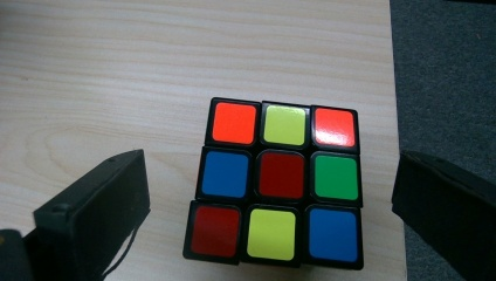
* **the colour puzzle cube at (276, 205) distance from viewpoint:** 0.088 meters
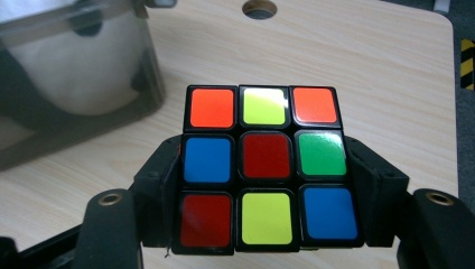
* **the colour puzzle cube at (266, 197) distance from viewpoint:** 0.079 meters
